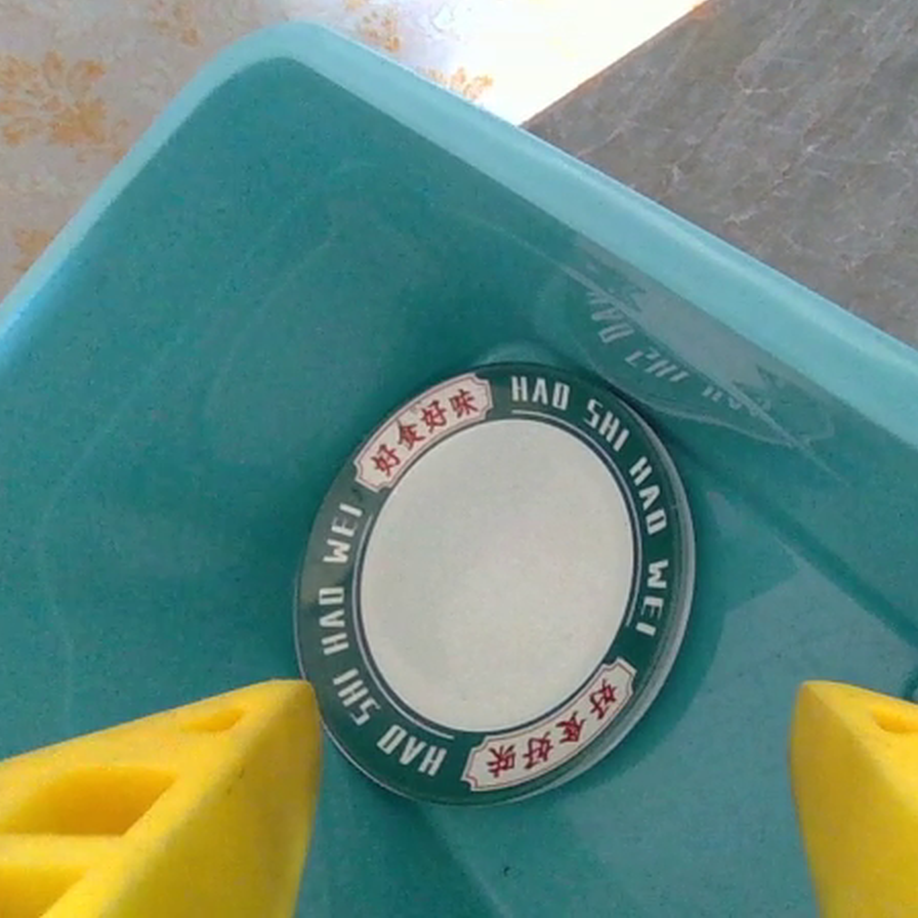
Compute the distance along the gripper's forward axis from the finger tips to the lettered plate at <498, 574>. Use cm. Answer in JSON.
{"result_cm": 20.5}
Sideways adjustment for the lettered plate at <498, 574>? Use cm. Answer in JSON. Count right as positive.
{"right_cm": -2.3}
